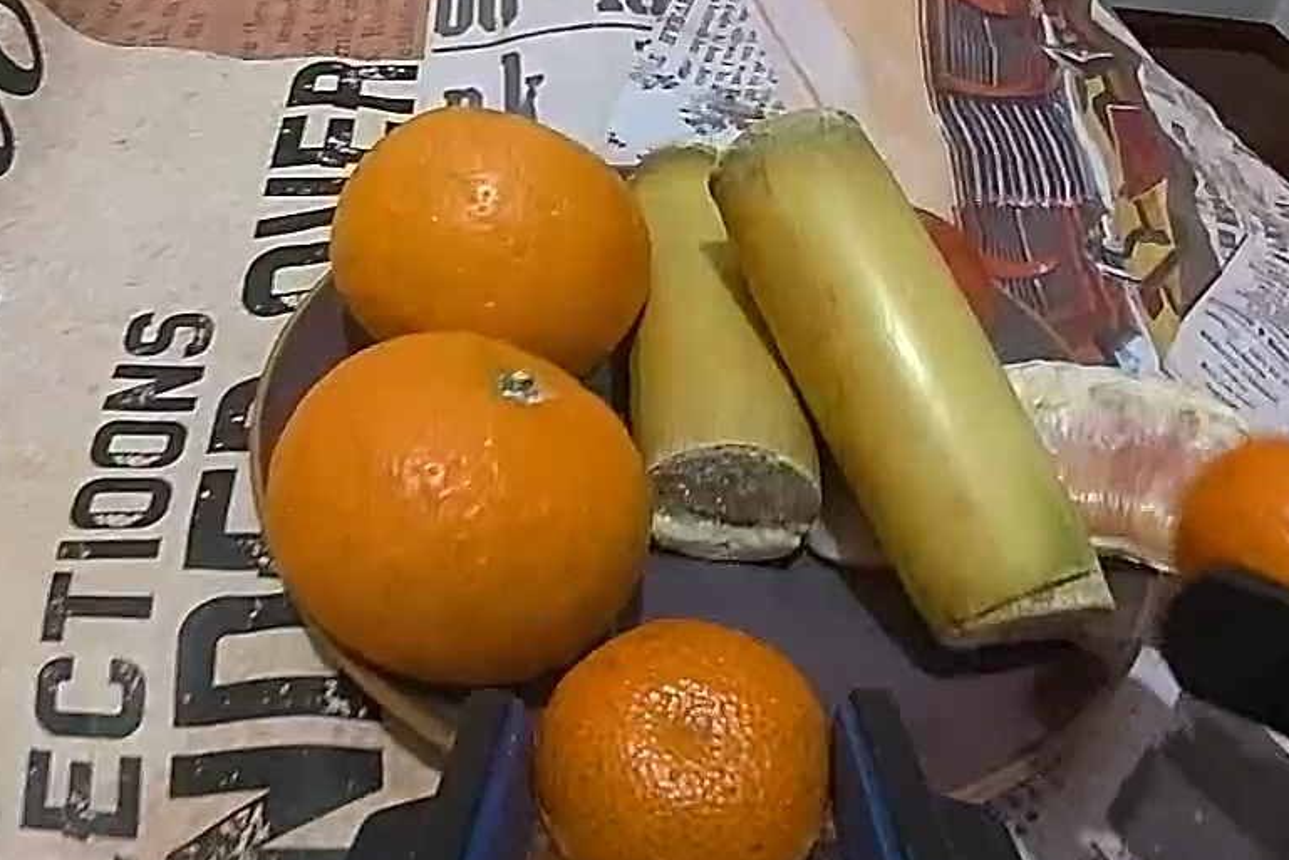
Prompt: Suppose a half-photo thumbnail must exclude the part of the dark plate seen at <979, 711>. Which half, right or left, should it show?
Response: Left.

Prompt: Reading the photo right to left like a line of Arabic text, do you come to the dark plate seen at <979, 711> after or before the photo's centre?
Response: Before.

